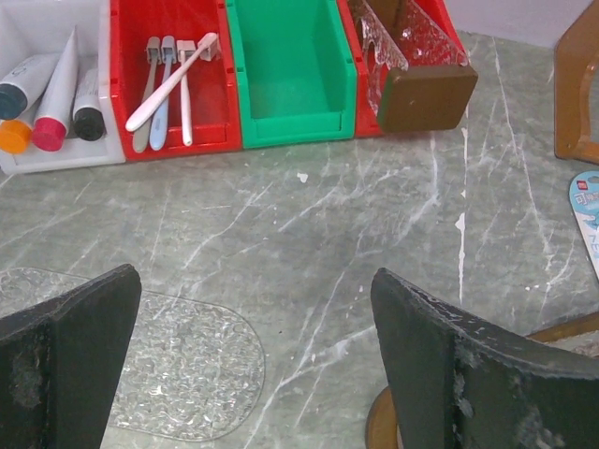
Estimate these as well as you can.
- You're trying to reach the tube at pixel (x=16, y=93). Move left or right?
- left
- Please estimate how far the tube at pixel (x=16, y=93) lies ahead of the gripper tips along its pointing axis.
- 23.2 cm
